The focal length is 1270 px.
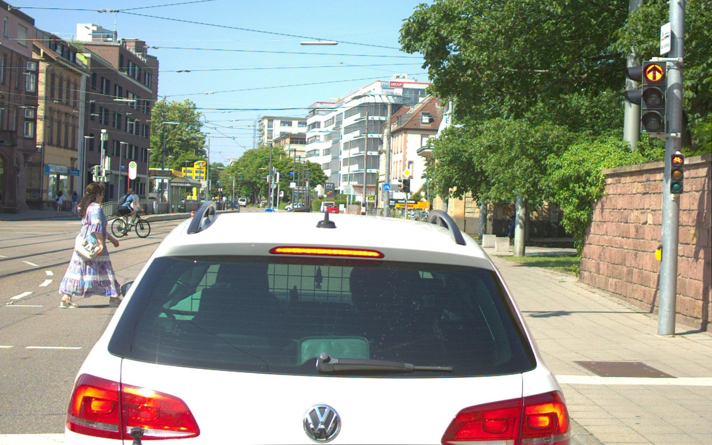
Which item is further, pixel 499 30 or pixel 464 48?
pixel 464 48

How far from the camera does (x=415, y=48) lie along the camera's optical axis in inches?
1097

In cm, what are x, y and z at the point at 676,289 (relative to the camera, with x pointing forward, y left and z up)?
(1456, -369, -82)

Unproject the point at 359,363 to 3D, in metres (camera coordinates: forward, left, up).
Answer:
(3.83, -0.02, -0.44)

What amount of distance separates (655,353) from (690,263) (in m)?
3.69

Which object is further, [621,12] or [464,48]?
[464,48]

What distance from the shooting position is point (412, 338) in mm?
3715

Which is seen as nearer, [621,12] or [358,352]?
[358,352]

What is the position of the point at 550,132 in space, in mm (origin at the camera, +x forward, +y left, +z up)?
(38076, -5902, 2556)

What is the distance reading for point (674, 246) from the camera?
1745cm

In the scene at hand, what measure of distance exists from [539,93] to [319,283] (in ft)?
82.9

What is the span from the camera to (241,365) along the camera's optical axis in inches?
146

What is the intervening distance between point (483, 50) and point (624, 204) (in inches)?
246

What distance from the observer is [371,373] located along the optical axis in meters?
3.79

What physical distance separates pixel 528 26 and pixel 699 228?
10.9 m

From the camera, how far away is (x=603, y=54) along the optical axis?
88.9 ft

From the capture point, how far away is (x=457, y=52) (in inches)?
1100

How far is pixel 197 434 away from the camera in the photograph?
3.86m

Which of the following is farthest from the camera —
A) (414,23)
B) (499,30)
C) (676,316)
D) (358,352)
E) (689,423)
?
(414,23)

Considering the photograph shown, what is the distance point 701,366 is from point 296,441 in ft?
29.2

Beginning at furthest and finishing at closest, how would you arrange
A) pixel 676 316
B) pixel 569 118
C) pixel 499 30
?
pixel 569 118 → pixel 499 30 → pixel 676 316

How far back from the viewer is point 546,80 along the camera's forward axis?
2915cm

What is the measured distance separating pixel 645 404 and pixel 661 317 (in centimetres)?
820
